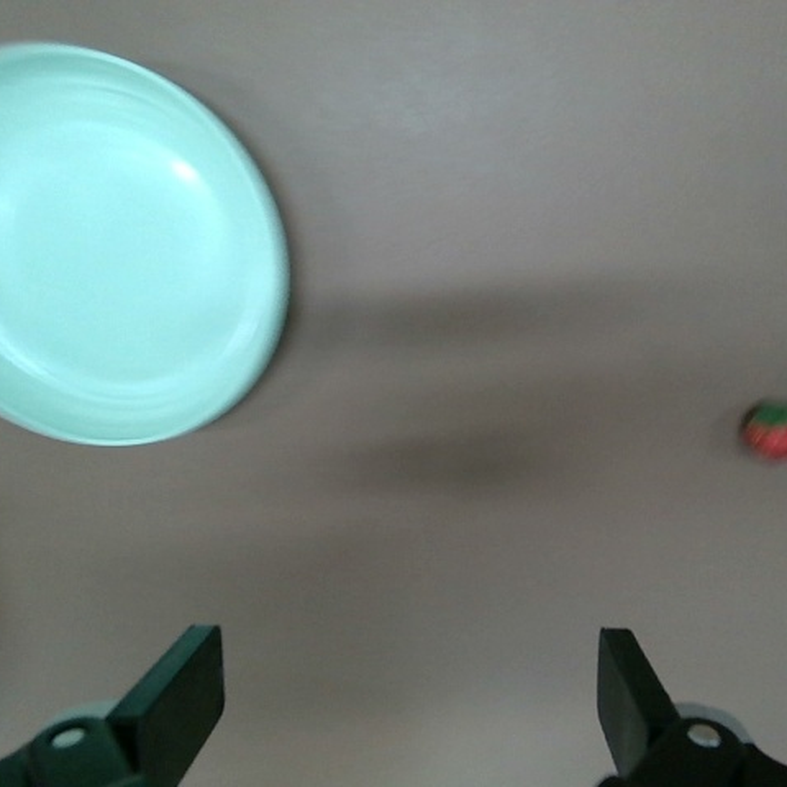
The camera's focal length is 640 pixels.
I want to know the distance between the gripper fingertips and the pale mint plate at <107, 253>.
11.2 inches
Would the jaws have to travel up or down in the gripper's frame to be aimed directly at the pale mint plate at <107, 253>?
up
